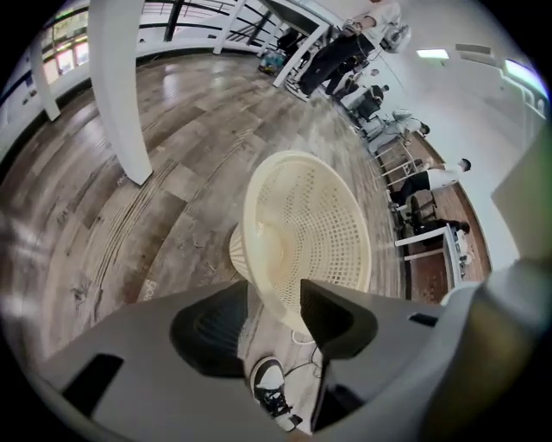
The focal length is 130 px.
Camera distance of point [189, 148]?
It's about 340 millimeters away.
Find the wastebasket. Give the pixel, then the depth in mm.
[302, 232], 298 millimeters
